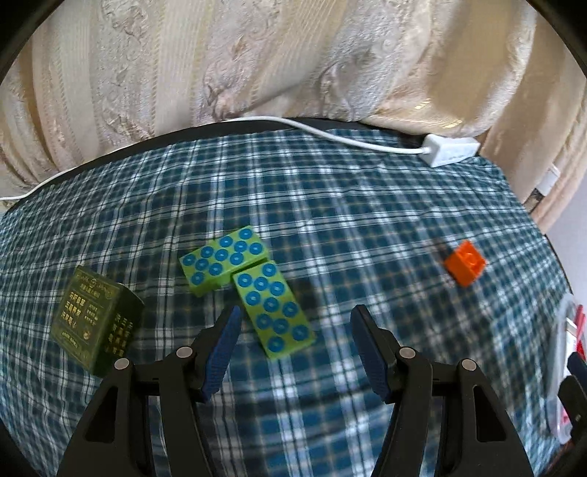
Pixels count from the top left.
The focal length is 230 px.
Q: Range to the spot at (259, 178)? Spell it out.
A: twenty-two centimetres
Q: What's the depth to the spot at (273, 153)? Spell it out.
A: twenty-five centimetres
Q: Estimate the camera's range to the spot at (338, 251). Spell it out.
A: eighteen centimetres
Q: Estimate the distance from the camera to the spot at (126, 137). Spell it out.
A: twenty-six centimetres
